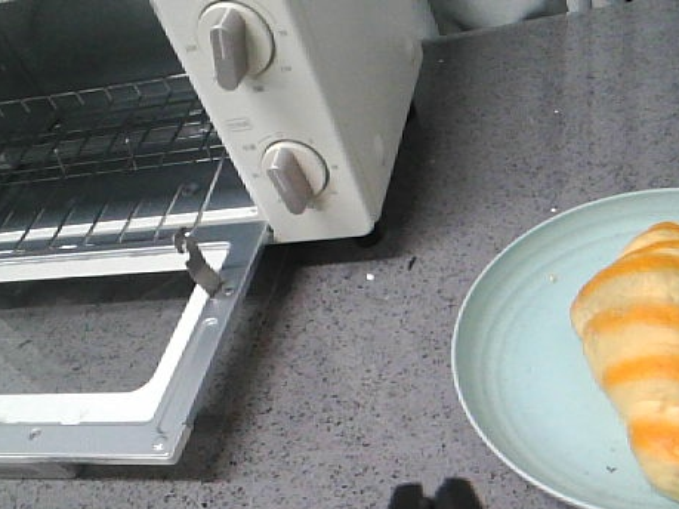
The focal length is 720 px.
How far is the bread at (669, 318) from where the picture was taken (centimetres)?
30.7 centimetres.

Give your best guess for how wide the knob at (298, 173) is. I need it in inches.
About 1.1 inches.

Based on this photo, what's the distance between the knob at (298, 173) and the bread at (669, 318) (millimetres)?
About 208 millimetres apart.

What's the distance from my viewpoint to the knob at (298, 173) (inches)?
15.3 inches from the camera.

